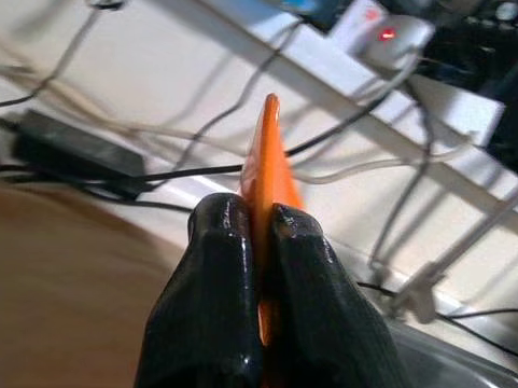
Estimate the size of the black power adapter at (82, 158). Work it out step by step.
True size ~ 13.2 cm
Edges: (18, 133), (145, 184)
Apparent size = sqrt((145 - 18)**2 + (184 - 133)**2) = 137 px
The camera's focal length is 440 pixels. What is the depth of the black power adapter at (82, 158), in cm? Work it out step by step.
Depth = focal length * true size / apparent size = 440 * 13.2 / 137 = 42.4 cm
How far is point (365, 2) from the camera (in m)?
0.502
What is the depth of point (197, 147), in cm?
49.6
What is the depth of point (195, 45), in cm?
45.5
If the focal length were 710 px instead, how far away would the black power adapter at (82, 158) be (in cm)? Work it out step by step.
Depth = focal length * true size / apparent size = 710 * 13.2 / 137 = 68.4 cm
